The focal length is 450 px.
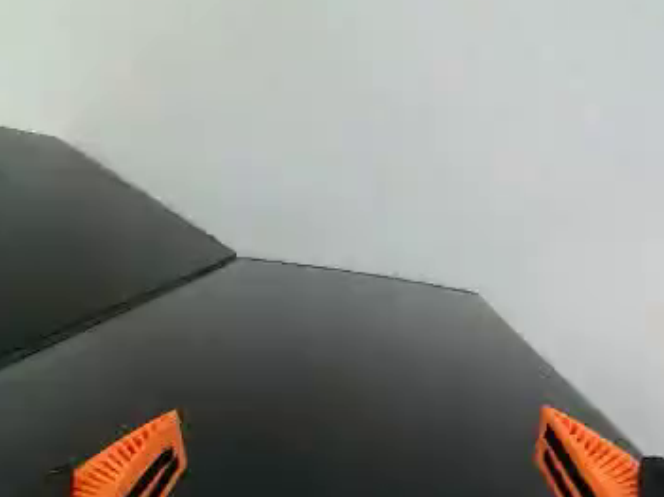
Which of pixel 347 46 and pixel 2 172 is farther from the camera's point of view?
pixel 347 46

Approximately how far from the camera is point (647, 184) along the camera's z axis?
0.81 meters

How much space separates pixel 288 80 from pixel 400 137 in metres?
0.22

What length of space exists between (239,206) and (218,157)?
9.4 centimetres

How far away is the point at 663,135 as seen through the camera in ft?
2.64

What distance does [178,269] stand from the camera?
0.65 m

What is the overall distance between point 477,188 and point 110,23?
0.71 m

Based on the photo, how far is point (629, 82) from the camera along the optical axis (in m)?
0.80

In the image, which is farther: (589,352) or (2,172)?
(589,352)

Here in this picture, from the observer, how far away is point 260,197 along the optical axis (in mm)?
885

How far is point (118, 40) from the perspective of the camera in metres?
0.88

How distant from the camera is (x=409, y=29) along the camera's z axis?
832 millimetres

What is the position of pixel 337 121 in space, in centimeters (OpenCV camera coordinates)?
(1.2, -22.1, 85.7)

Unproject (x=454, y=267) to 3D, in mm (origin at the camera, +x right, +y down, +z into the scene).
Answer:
(237, 39, 861)

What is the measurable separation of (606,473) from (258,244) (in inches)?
31.74

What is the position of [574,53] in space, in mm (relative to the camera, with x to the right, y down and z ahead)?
(416, -330, 809)

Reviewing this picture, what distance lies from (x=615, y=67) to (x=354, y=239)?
1.770 ft

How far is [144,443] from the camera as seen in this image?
0.482 feet

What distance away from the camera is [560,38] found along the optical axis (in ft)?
2.65

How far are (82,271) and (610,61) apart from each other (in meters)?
0.88
